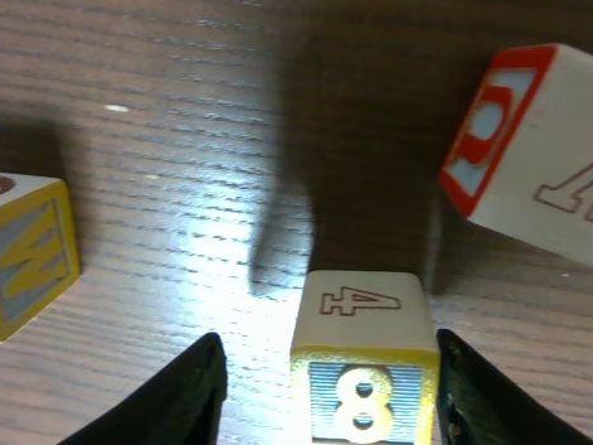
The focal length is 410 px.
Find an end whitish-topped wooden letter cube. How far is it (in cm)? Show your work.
Position in the image: (365, 352)
Opposite edges: (291, 356), (438, 358)
Size in pixels = √((438 - 291)² + (358 - 356)²) = 147 px
True size ≈ 2.8 cm
Depth = focal length · true size / size in pixels = 410 · 2.8 / 147 = 7.8 cm
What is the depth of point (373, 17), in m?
0.085
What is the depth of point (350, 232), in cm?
10.2
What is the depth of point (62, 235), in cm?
10.4
